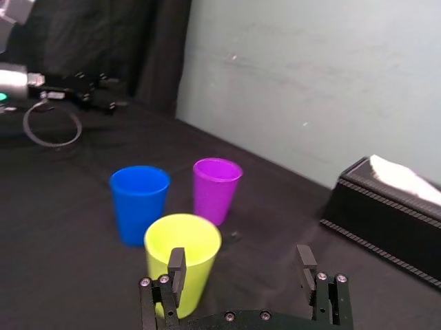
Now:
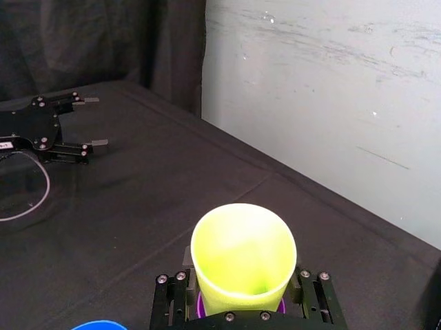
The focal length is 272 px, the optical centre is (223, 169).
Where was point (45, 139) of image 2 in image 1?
[87, 94]
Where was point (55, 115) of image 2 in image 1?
[91, 84]
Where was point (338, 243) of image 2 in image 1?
[276, 183]
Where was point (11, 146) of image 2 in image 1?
[63, 96]
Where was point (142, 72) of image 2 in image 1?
[130, 86]
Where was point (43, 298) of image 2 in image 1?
[82, 191]
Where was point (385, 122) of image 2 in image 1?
[312, 129]
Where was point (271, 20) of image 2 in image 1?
[234, 57]
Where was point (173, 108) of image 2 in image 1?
[157, 111]
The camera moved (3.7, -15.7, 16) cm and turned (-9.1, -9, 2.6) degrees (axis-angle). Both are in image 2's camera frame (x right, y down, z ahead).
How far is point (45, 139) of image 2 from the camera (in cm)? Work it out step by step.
In image 1: (87, 94)
Lens distortion: small
Without the rotation = (87, 94) rotated by (9.1, 9, -2.6) degrees = (127, 57)
Disparity in x = 127 - 45 = 82 px
Pixels from centre = 127 - 223 = -96 px
Depth = (focal length * move right - pixels from centre * move ahead) / disparity = (272 * 3.7 - (-96) * 16) / 82 = (1006.4 - (-1536)) / 82 = 2542.4 / 82 = 31.0 cm
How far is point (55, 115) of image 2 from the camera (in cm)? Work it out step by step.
In image 1: (91, 84)
Lens distortion: small
Without the rotation = (91, 84) rotated by (9.1, 9, -2.6) degrees = (130, 46)
Disparity in x = 130 - 55 = 75 px
Pixels from centre = 130 - 223 = -93 px
Depth = (focal length * move right - pixels from centre * move ahead) / disparity = (272 * 3.7 - (-93) * 16) / 75 = (1006.4 - (-1488)) / 75 = 2494.4 / 75 = 33.3 cm
